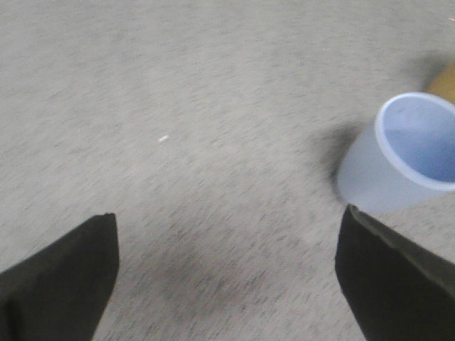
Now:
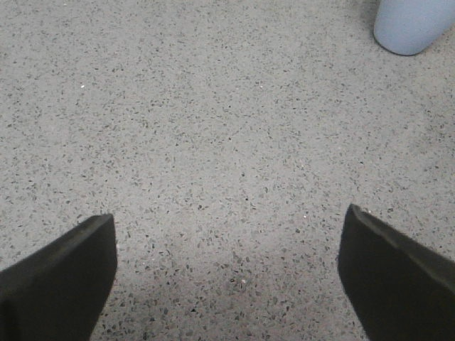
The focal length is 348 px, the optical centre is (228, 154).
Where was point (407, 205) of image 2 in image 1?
out of view
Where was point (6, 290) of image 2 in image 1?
on the gripper
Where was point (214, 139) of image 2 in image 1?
out of view
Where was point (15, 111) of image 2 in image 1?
out of view
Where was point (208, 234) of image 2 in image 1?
out of view
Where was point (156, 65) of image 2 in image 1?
hidden
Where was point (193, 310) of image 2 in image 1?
out of view
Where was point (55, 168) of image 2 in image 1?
out of view
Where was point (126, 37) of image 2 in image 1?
hidden
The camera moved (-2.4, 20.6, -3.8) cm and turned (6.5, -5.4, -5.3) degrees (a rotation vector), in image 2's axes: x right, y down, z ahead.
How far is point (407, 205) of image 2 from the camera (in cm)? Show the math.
Match in image 1: out of view, so can't triangulate
Estimated depth ≈ 26.0 cm
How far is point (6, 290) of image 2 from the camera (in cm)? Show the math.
Match in image 1: it moves with the camera, so can't triangulate
Estimated depth ≈ 6.5 cm
